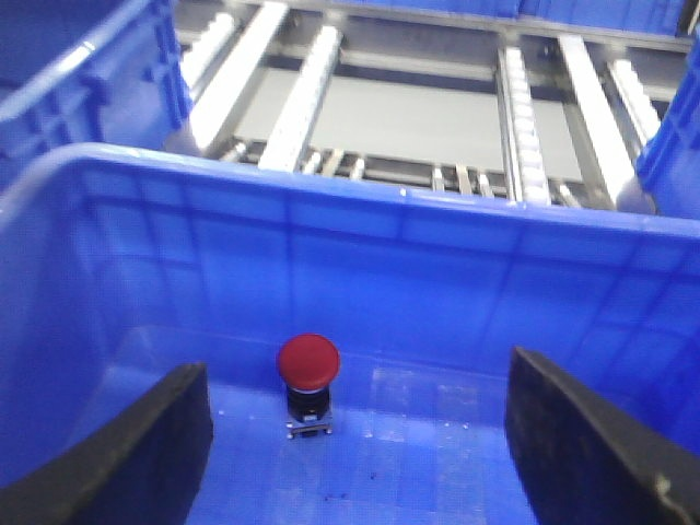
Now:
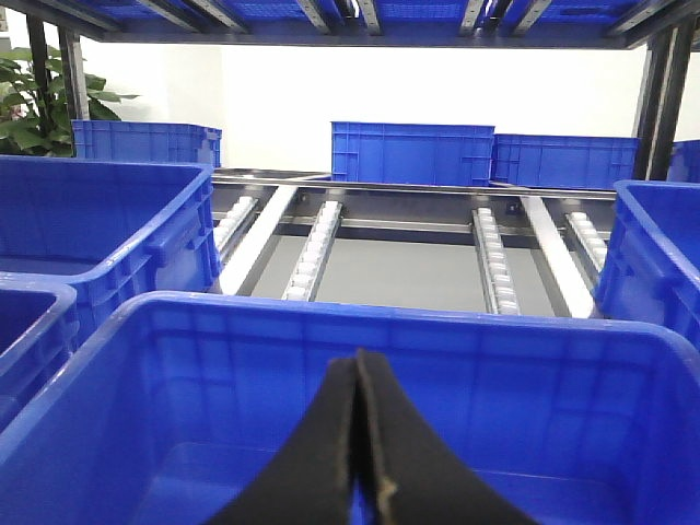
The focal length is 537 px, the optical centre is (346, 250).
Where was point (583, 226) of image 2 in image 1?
[627, 80]
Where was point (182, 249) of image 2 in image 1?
[136, 81]
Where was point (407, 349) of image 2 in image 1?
[422, 243]
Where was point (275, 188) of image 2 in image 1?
[260, 7]
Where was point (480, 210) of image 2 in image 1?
[508, 52]
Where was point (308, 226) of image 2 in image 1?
[301, 60]
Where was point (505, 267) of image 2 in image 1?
[533, 125]
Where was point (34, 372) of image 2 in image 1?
out of view
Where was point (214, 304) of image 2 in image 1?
[166, 169]
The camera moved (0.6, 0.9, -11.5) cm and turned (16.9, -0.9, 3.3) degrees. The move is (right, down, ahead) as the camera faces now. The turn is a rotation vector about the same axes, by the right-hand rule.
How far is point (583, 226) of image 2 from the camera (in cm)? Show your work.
In image 1: (627, 80)
Lens distortion: small
With the camera's turn undone = (627, 80) rotated by (-16.9, 0.9, -3.3) degrees = (618, 228)
Parallax in x = 618 - 583 = 35 px
Pixels from centre = 618 - 346 = 272 px
Depth = (focal length * move right - pixels from centre * move ahead) / parallax = (537 * 0.6 - 272 * (-11.5)) / 35 = (322.2 - (-3128)) / 35 = 3450.2 / 35 = 98.6 cm
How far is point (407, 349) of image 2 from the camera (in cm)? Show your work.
In image 1: (422, 243)
Lens distortion: small
With the camera's turn undone = (422, 243) rotated by (-16.9, 0.9, -3.3) degrees = (438, 401)
Parallax in y = 401 - 349 = 52 px
Pixels from centre = 401 - 250 = 151 px
Depth = (focal length * move down - pixels from centre * move ahead) / parallax = (537 * 0.9 - 151 * (-11.5)) / 52 = (483.3 - (-1736.5)) / 52 = 2219.8 / 52 = 42.7 cm
